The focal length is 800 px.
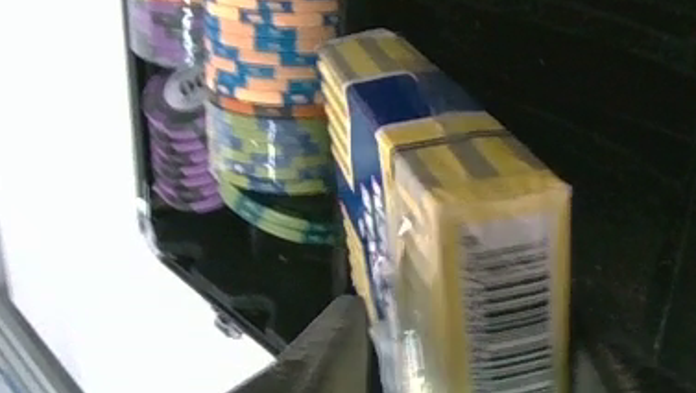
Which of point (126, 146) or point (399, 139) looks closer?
point (399, 139)

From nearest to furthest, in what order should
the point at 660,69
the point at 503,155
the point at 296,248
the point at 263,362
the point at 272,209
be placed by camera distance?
the point at 503,155 → the point at 660,69 → the point at 272,209 → the point at 296,248 → the point at 263,362

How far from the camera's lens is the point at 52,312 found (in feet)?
1.87

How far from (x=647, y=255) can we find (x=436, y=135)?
0.07 meters

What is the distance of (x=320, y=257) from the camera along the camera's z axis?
0.25 metres

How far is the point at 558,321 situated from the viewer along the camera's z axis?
0.378 ft

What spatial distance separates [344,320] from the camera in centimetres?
12.6

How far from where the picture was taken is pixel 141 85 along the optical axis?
0.28m

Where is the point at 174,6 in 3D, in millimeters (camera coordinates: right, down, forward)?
(-47, -53, 232)

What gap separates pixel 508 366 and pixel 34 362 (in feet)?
1.98

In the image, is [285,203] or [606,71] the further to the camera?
[285,203]

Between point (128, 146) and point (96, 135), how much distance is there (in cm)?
3.5

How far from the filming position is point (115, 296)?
460 mm

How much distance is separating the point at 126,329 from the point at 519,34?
348 millimetres

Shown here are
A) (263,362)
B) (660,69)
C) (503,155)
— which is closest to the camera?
(503,155)

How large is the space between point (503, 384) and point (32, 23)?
0.40m

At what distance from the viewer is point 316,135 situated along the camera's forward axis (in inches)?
8.37

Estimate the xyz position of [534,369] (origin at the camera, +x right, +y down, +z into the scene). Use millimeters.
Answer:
(28, 26, 117)

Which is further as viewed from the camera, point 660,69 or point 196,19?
point 196,19

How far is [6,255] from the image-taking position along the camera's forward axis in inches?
24.38

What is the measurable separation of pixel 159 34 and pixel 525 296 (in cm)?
15.9

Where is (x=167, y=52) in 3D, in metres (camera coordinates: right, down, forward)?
(-0.050, -0.041, 0.238)

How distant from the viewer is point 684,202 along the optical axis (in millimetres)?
135
